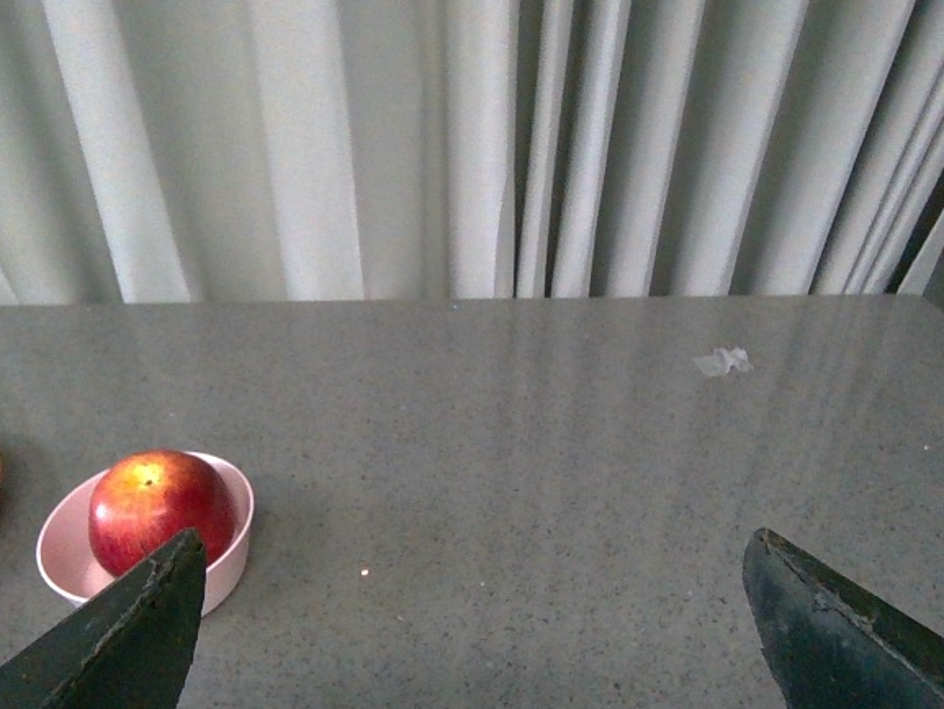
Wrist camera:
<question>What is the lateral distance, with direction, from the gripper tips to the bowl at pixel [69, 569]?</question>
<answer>0.209 metres to the left.</answer>
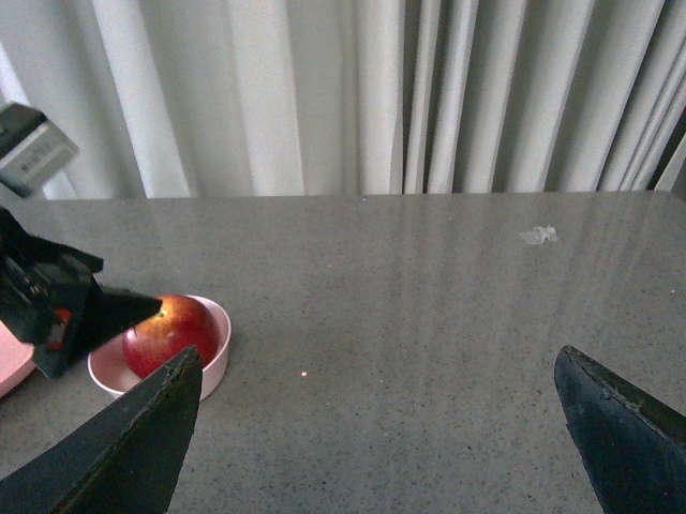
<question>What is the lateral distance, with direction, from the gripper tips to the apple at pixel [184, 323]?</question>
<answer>0.136 metres to the left.</answer>
